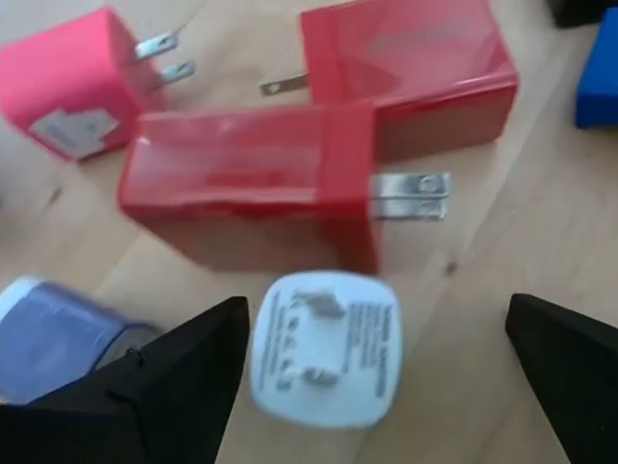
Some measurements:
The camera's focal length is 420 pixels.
How far does the spot at pixel 426,98 lie from the point of view of this shot?
That's 4.4 in.
How far does the spot at pixel 46,67 lie from the point of view of this shot?
That's 5.3 in.
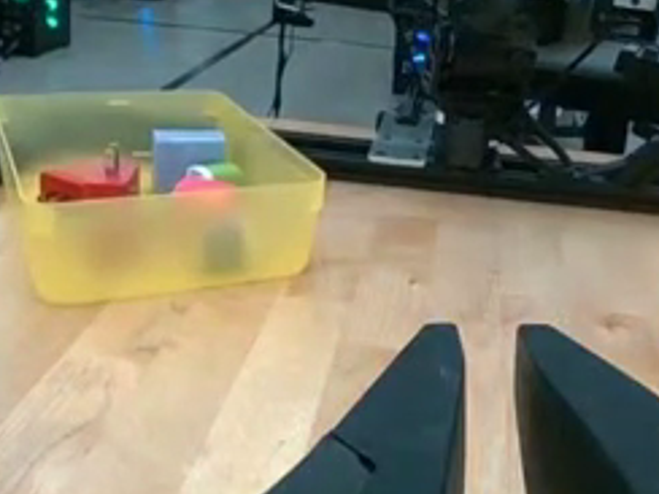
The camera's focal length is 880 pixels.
How far does the spot at pixel 109,49 lie from the point of view of this shot?
That's 176.1 in.
How far does the spot at pixel 101,14 lie from the point of view of this shot?
That's 206.7 in.
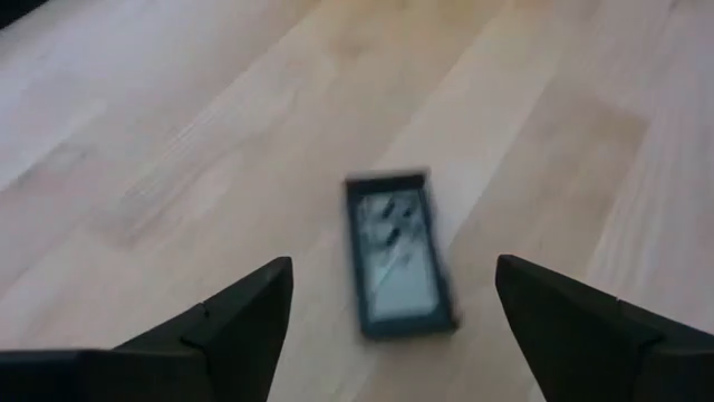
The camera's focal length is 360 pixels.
How far does the spot at pixel 107,86 lie from the point of view of this shot?
That's 7.8 in.
How far does the spot at pixel 177,84 lie from the point of view of this shot?
That's 7.7 in.
